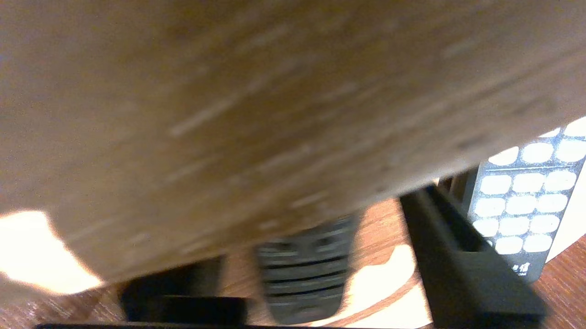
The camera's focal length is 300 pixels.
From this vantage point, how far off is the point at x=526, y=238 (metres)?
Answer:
0.13 m.
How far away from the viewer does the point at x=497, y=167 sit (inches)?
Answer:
5 in.
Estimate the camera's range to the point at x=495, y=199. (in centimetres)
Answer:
12 cm.
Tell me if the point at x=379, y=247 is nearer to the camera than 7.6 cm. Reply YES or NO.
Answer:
NO.
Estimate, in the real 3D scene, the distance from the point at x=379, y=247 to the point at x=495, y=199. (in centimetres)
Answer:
6 cm.
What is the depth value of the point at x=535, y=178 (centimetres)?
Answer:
12 cm.
